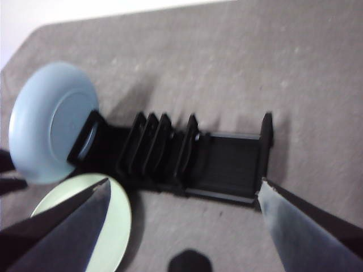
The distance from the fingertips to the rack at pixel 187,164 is 26.8 cm.
